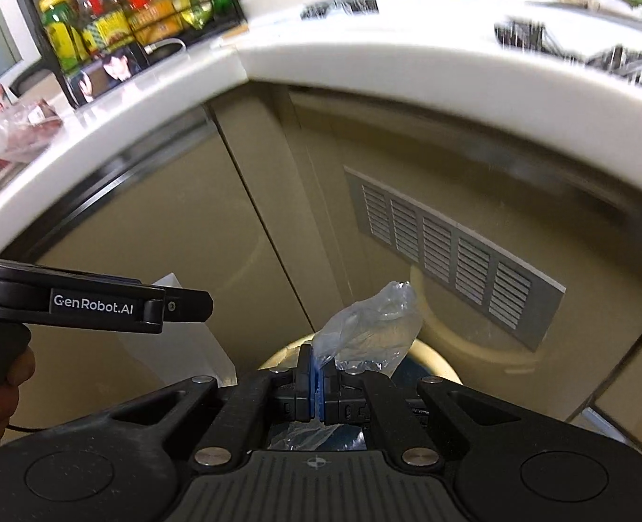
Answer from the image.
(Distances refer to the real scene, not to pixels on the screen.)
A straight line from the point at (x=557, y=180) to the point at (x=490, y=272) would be 4 inches long.
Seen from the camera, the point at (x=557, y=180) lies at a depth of 6 inches.
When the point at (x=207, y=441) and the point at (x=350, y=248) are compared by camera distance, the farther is the point at (x=350, y=248).
